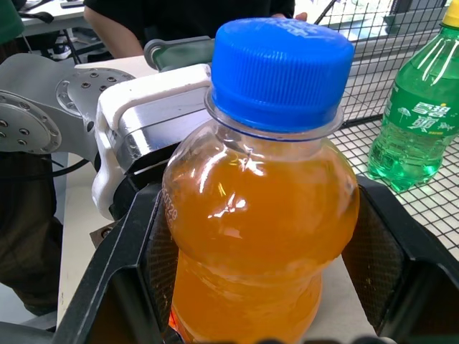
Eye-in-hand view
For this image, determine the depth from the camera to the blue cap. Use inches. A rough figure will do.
2
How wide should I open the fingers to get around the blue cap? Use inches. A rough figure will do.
1
